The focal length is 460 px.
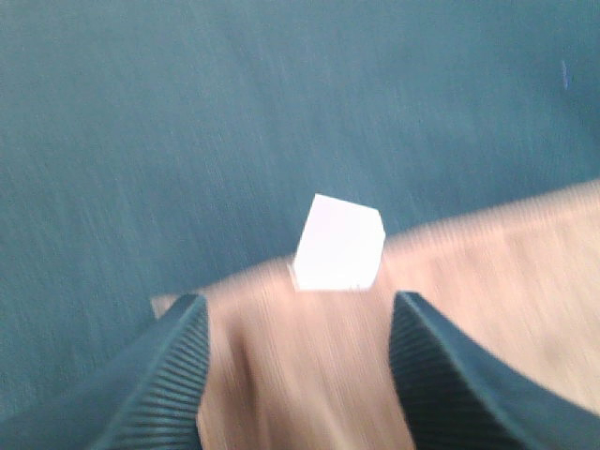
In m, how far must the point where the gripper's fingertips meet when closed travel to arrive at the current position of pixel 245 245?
0.089

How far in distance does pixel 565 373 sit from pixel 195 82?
7.97 inches

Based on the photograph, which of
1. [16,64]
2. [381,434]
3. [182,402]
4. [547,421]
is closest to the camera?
[547,421]

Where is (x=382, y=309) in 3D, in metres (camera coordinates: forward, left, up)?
(0.190, -0.035, -0.043)

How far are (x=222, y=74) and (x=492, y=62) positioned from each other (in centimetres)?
14.4

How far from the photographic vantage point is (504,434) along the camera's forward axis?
0.064 metres

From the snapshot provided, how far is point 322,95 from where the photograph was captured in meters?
0.238

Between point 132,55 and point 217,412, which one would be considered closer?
point 217,412

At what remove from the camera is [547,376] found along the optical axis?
6.78 inches

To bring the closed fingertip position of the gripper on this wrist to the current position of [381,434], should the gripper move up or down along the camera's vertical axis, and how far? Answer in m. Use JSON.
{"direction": "down", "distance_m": 0.048}

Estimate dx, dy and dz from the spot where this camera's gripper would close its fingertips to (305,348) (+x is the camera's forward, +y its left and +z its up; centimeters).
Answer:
(5.9, -0.3, -2.4)

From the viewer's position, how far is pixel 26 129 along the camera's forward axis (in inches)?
8.80

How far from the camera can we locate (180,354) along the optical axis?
9.8cm

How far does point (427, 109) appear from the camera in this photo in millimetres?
240

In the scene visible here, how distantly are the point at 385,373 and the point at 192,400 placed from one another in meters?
0.089

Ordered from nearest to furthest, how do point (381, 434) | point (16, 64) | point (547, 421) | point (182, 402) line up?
point (547, 421) < point (182, 402) < point (381, 434) < point (16, 64)

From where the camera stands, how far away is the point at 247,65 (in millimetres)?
236

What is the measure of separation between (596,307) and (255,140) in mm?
162

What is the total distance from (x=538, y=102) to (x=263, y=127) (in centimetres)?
14.1

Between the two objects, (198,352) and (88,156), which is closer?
(198,352)

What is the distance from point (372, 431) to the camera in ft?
0.534

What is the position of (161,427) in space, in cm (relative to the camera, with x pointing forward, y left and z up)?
(8.7, 2.6, -4.2)

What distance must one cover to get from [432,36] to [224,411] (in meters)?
0.215

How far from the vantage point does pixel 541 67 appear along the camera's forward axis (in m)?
0.249

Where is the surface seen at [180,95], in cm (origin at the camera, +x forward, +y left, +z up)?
(22.8, 5.8, 5.4)

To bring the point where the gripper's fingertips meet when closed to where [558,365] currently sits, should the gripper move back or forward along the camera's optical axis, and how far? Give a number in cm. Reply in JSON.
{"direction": "forward", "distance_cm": 5.4}

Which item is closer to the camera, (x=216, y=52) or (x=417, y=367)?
(x=417, y=367)
